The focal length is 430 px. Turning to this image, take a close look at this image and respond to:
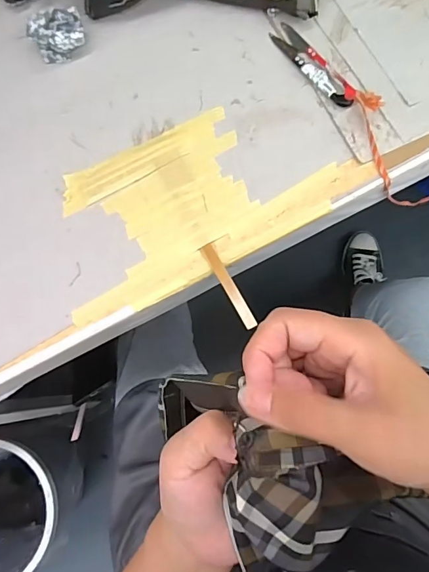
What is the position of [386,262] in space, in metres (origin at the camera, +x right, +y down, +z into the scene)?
(0.491, -0.067, 1.225)

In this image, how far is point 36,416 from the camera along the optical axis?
804mm

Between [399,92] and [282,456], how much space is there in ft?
1.12

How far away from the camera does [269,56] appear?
403 millimetres

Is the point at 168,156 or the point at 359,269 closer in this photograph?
the point at 168,156

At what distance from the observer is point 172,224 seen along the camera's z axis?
370 millimetres

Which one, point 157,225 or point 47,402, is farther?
point 47,402

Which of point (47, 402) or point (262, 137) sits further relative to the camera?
point (47, 402)

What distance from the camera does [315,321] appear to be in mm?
208

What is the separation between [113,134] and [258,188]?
0.14m

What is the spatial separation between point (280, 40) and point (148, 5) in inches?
5.21

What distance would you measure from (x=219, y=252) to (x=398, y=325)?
1.132 feet

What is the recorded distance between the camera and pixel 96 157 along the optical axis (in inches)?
15.48

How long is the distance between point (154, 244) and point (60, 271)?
8.2 cm

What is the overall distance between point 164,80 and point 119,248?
0.17 m

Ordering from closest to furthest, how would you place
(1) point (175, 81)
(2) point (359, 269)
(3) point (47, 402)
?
(1) point (175, 81) → (3) point (47, 402) → (2) point (359, 269)

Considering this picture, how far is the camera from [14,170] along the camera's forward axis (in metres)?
0.40

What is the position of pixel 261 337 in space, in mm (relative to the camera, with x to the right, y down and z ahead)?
(23, 25, 211)

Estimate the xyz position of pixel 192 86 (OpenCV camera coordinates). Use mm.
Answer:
(-20, -184, 402)

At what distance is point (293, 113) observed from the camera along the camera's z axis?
388 mm

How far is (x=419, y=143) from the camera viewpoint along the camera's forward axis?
1.232 ft

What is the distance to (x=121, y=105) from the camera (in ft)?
1.32

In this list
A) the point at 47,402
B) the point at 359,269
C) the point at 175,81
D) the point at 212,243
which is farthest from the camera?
the point at 359,269
